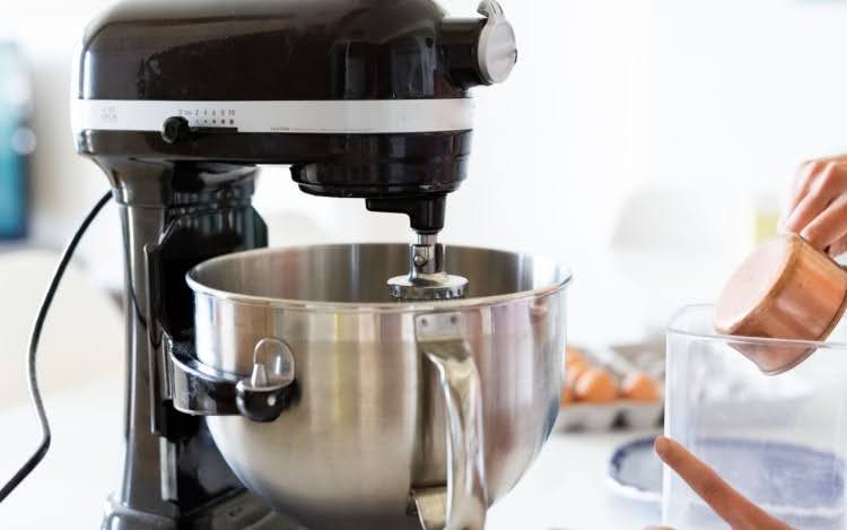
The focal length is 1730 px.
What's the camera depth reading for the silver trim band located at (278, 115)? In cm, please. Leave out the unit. 115
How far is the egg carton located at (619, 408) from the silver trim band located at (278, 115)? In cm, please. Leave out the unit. 52
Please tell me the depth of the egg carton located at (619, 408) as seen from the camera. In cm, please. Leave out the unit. 153
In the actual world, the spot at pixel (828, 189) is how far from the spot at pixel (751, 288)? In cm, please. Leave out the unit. 13
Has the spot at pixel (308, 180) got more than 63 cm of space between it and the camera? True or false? True
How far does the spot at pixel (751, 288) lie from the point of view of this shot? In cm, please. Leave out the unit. 120
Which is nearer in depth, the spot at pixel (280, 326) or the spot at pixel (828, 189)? spot at pixel (280, 326)
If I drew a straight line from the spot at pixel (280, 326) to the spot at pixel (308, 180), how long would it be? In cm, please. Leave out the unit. 13
